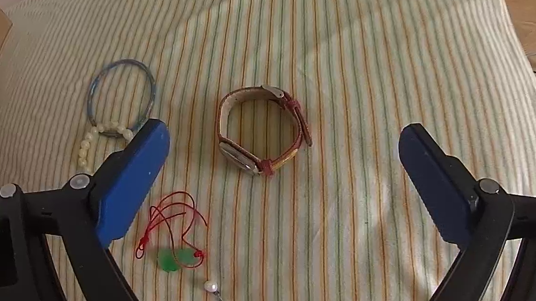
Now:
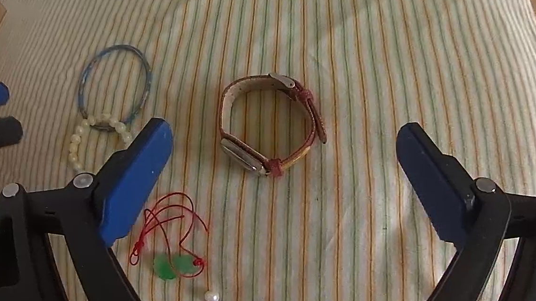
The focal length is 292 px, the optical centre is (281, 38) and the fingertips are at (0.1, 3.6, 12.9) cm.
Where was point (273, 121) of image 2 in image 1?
[266, 127]
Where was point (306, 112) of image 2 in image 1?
[294, 119]
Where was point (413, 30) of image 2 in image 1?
[392, 46]
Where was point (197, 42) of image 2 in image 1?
[197, 58]
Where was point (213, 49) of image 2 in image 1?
[212, 64]
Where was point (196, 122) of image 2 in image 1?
[197, 129]
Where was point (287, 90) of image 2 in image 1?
[277, 99]
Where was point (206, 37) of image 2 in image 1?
[205, 53]
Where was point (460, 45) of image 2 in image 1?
[436, 58]
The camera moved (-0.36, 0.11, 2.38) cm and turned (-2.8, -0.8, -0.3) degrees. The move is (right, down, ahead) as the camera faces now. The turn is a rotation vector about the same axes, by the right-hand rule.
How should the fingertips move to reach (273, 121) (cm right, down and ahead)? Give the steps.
Match in image 1: (266, 127)
Lens distortion: small
With the camera's turn undone = (266, 127) rotated by (2.8, 0.8, 0.3) degrees = (270, 112)
Parallax in y = 112 - 121 = -9 px, too small to triangulate
Estimated depth: about 17.2 cm
Right of the camera = (x - centre x) * depth / focal length = (273 - 281) * 17.2 / 292 = -0.5 cm
Down from the camera = (y - centre y) * depth / focal length = (121 - 38) * 17.2 / 292 = 4.9 cm
Offset = (right, down, depth) - fingertips = (-0.5, 4.9, 17.2) - (0.1, 3.6, 12.9) = (-0.6, 1.3, 4.3) cm
Between the fingers? no
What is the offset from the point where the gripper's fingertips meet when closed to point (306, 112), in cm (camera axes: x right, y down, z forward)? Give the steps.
Match in image 1: (294, 119)
Lens distortion: small
With the camera's turn undone = (294, 119) rotated by (2.8, 0.8, 0.3) degrees = (298, 104)
Parallax in x = 298 - 306 = -8 px, too small to triangulate
Estimated depth: about 15.7 cm
Right of the camera = (x - centre x) * depth / focal length = (306 - 281) * 15.7 / 292 = 1.3 cm
Down from the camera = (y - centre y) * depth / focal length = (112 - 38) * 15.7 / 292 = 4.0 cm
Offset = (right, down, depth) - fingertips = (1.3, 4.0, 15.7) - (0.1, 3.6, 12.9) = (1.2, 0.4, 2.8) cm
Between the fingers? no
